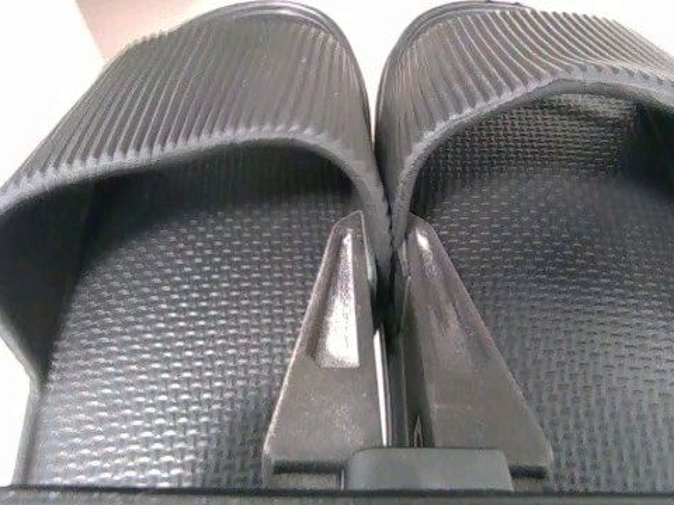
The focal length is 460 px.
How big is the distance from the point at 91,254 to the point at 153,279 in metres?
0.024

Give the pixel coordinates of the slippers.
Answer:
(562, 349)

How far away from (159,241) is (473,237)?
0.331 ft

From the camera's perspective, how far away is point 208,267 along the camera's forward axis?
14.7 cm

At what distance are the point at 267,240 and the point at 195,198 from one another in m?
0.031

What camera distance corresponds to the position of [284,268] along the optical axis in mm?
142

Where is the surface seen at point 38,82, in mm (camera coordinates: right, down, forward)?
(-195, -112, 306)

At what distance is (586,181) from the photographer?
15.0cm

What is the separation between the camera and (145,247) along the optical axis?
152 mm

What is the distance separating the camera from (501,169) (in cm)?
14.7

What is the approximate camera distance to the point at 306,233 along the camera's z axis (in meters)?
0.147

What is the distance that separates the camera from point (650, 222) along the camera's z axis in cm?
14.3

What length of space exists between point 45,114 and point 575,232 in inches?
13.64

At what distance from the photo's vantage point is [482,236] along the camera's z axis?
14.1 centimetres

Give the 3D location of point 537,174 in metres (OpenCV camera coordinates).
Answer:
(0.066, -0.026, 0.149)
